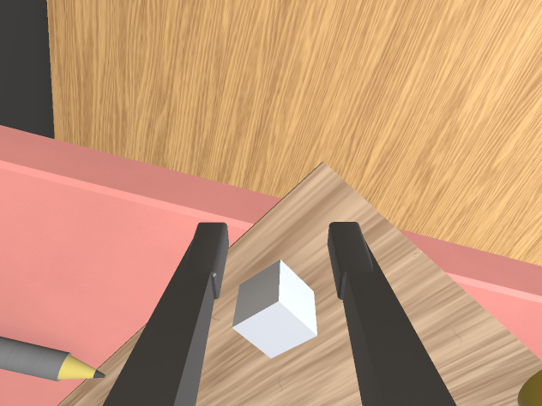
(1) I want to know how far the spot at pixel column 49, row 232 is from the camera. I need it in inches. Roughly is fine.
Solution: 5
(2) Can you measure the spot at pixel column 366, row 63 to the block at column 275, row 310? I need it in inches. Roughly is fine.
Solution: 26
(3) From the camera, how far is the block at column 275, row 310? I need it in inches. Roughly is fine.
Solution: 5
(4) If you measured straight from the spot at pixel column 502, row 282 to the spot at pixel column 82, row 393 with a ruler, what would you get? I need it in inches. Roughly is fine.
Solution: 9
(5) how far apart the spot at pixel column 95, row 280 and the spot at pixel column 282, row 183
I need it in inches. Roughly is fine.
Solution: 27
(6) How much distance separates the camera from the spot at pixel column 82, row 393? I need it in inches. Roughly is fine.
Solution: 8
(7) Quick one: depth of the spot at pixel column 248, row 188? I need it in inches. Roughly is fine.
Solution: 33
